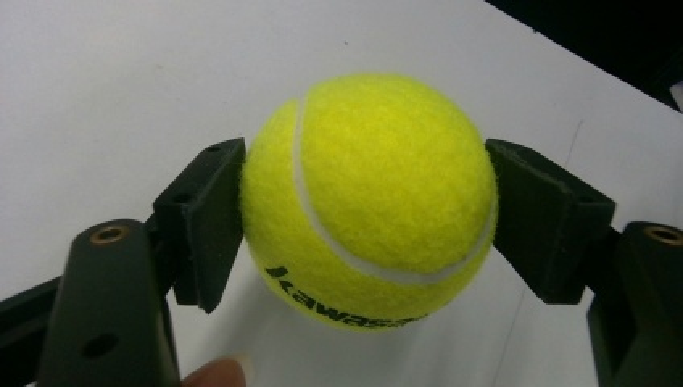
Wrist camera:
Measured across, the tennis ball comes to 6.2 cm.
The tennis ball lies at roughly 6.8 cm from the camera.
